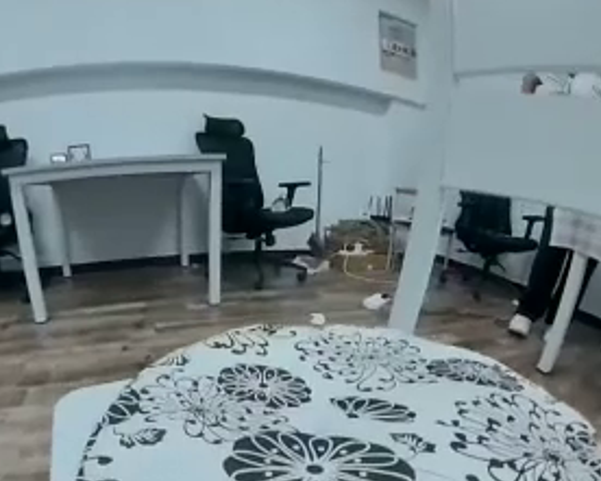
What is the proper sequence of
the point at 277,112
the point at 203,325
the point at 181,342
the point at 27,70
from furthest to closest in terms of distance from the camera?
the point at 277,112
the point at 27,70
the point at 203,325
the point at 181,342

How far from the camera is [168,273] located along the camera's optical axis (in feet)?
7.533

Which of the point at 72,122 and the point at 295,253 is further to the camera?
the point at 295,253

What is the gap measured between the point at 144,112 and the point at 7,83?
1013 mm

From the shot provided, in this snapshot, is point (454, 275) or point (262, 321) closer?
point (262, 321)

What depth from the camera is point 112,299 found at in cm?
167.3

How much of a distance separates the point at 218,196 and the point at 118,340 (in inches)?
33.58

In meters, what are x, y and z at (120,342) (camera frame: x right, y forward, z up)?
(-0.745, 1.182, -0.411)

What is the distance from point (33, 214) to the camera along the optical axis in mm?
1907

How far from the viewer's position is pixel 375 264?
2996 mm

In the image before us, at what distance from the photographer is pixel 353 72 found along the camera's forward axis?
290.5cm

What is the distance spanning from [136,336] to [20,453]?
776 mm

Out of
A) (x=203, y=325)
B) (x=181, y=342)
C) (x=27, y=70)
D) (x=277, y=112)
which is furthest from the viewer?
(x=277, y=112)

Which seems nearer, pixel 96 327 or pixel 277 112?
pixel 96 327

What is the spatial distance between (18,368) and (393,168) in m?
3.392

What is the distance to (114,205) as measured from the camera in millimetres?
2226

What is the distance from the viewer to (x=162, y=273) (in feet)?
7.491

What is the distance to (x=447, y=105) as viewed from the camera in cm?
36.2

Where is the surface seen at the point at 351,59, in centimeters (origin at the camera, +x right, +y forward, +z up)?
(48.6, 287.7, 153.3)

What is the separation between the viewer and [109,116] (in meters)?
2.110

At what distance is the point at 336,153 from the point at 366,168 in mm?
359

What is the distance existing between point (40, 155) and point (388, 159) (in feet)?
9.782

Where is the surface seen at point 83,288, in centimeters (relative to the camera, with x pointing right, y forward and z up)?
(-140.3, 182.2, -25.7)
